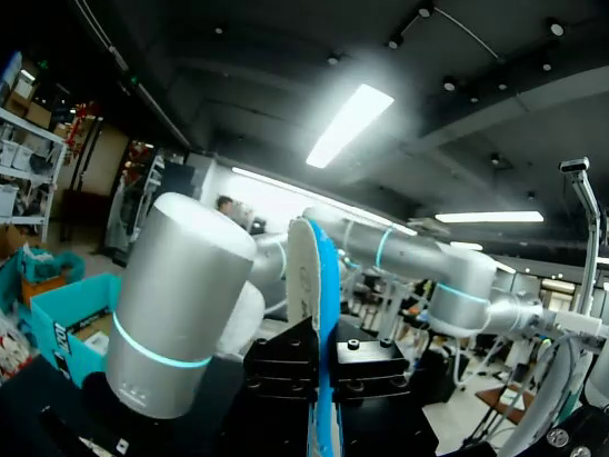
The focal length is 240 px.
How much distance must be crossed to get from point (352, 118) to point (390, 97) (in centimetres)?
47.8

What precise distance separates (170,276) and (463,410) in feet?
8.980

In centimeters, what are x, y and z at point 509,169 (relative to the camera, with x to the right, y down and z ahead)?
(271.5, -82.7, 217.9)

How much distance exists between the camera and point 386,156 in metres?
2.868

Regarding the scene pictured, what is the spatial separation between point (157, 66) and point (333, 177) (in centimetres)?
376.1

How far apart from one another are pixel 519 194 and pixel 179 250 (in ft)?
13.464

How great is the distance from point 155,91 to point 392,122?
11.273ft

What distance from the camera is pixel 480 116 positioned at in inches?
55.27

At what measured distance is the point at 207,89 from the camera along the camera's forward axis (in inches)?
115.66

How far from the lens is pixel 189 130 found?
3.672 m

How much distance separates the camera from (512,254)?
3.966m

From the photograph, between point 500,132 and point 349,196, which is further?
point 349,196

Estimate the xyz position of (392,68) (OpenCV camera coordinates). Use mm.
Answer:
(783, -1500, 1699)

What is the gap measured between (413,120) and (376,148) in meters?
0.851

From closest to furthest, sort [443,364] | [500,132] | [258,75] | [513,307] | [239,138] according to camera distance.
[513,307] < [443,364] < [500,132] < [258,75] < [239,138]

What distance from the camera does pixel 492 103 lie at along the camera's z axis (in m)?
1.205

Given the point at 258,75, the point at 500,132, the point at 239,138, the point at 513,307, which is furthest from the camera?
the point at 239,138

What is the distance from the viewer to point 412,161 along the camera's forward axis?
3.134 metres

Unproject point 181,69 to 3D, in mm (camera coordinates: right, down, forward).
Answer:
(-1825, -2291, 2476)

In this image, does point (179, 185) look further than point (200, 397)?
Yes

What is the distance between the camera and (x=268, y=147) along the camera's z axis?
4.334 meters

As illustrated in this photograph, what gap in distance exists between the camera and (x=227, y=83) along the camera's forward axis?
2.707 m

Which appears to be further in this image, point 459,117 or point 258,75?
point 258,75
